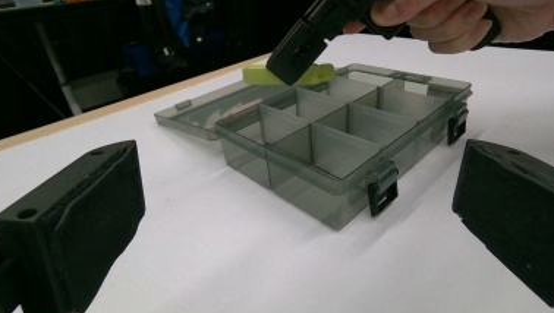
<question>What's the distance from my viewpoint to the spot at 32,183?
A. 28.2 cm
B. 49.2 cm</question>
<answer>A.</answer>
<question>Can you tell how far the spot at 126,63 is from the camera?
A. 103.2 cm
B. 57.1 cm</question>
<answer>A.</answer>
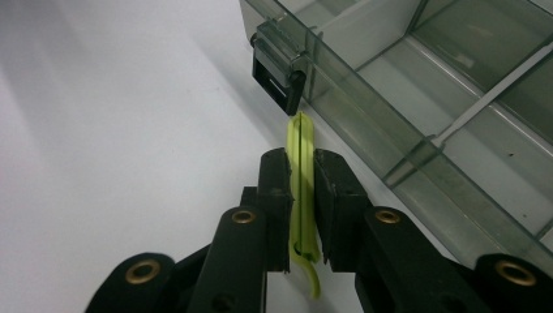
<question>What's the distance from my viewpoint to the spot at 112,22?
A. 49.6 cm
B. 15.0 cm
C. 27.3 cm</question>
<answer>B.</answer>
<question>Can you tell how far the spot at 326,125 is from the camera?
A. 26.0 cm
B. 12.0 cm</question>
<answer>B.</answer>
